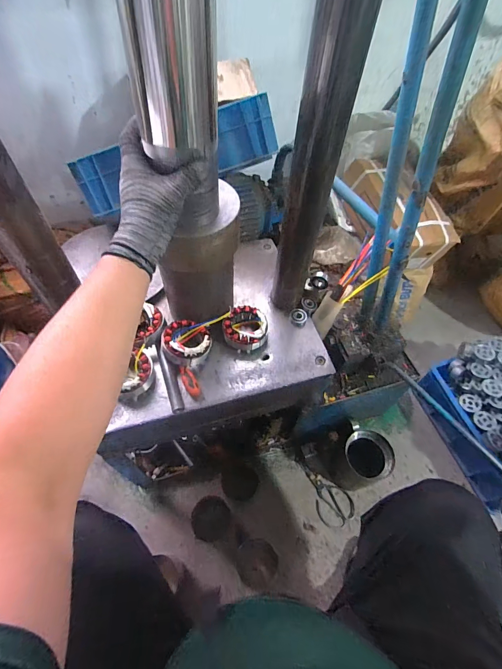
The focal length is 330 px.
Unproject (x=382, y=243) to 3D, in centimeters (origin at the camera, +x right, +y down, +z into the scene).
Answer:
(25.3, -17.5, 64.7)

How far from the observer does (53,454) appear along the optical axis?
0.885 ft

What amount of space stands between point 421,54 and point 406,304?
2.768 ft

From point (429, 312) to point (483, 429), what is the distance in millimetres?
579

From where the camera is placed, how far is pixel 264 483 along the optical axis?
2.988 ft

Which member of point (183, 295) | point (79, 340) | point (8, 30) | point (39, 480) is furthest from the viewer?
point (8, 30)

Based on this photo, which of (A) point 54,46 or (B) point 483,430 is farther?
(B) point 483,430

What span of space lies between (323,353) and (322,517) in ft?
1.70

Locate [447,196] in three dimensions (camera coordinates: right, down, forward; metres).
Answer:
(0.656, -0.462, 1.121)

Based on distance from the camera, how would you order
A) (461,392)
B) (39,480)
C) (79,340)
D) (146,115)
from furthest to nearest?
1. (461,392)
2. (146,115)
3. (79,340)
4. (39,480)

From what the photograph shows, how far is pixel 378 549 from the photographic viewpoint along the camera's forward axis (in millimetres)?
519

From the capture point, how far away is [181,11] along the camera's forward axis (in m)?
0.29

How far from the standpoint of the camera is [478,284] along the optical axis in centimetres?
136.5

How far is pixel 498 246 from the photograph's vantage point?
1.33 m

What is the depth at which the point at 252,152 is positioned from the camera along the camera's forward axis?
717mm

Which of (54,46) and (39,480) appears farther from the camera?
(54,46)

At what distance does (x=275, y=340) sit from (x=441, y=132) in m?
0.41

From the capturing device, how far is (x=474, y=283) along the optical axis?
53.95 inches

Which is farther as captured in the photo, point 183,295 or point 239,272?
point 239,272

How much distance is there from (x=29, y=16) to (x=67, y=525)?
962 mm

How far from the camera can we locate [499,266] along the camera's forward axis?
1331mm

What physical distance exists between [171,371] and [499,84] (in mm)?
1041

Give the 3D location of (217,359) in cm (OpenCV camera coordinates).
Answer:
(-6.4, 4.8, 63.2)
